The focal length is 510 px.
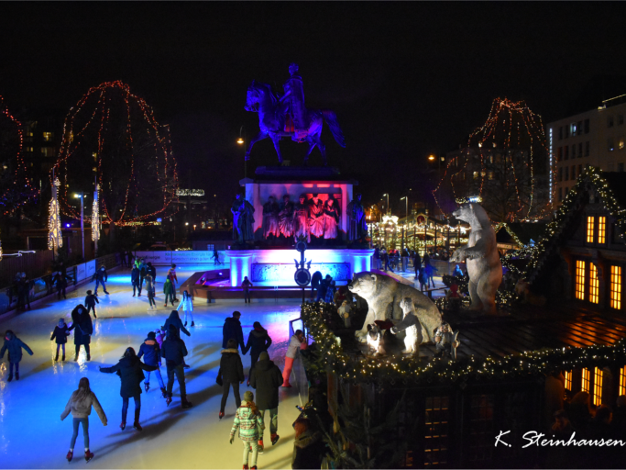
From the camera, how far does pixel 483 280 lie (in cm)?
995

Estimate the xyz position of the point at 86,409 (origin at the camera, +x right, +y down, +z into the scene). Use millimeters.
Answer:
(-3369, 2598, 7532)

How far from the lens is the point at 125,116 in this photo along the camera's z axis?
44732mm

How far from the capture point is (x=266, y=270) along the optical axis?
2352 cm

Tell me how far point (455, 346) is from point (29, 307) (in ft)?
62.6

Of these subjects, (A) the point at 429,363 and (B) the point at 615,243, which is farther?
(B) the point at 615,243

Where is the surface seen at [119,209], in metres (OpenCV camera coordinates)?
(-18.33, -2.39, 47.96)

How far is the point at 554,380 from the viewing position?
24.3 feet

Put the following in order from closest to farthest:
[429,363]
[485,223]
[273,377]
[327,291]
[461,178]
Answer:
[429,363]
[273,377]
[485,223]
[327,291]
[461,178]

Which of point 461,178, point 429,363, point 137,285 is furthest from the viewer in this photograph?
point 461,178

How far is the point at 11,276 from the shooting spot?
77.6 feet

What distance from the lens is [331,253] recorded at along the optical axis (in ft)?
78.9

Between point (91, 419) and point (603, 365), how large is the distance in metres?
8.52

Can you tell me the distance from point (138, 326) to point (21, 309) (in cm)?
658

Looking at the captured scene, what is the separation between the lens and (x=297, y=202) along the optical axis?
24518 mm

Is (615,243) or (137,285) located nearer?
(615,243)

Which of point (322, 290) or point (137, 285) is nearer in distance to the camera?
point (322, 290)

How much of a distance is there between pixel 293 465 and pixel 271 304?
14452mm

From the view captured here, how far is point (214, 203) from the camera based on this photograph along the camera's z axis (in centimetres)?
7498

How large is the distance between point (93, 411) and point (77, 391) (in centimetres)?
194

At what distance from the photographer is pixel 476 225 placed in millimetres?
9742

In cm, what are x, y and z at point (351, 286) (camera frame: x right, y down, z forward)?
(66, 89, 870)

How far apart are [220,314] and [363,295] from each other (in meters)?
11.2
